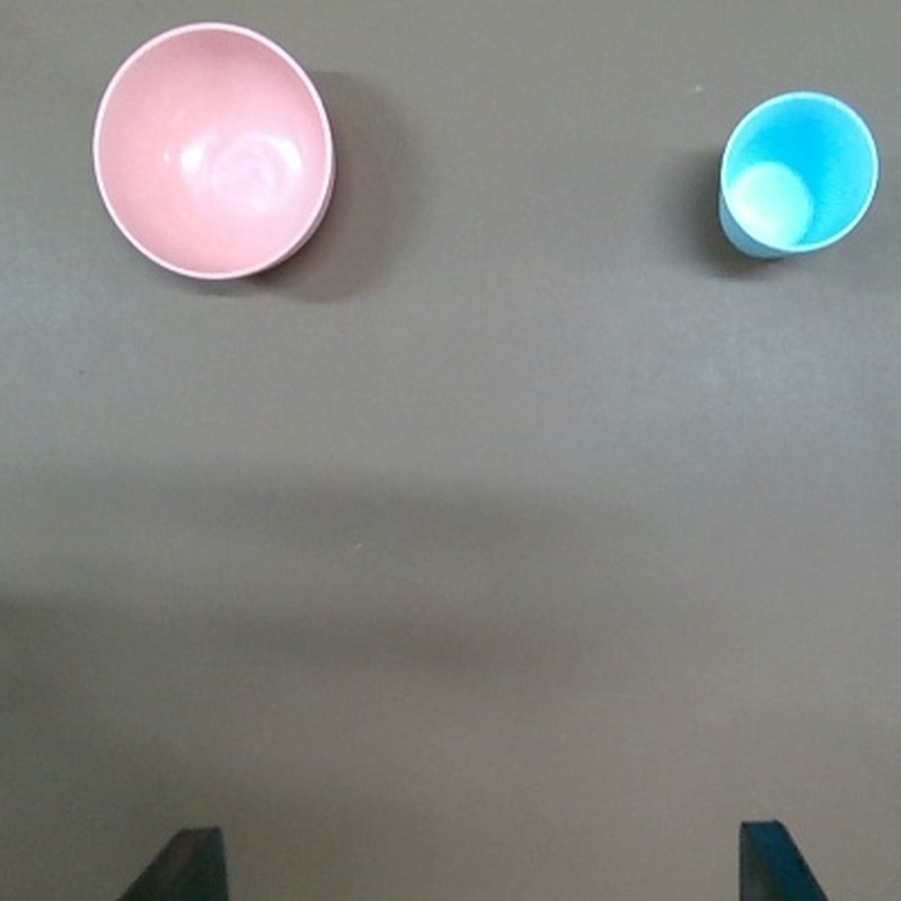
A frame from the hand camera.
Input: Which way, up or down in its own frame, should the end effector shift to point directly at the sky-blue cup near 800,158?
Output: up
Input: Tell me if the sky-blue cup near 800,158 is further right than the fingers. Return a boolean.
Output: true
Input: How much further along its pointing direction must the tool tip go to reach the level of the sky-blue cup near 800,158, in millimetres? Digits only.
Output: 348
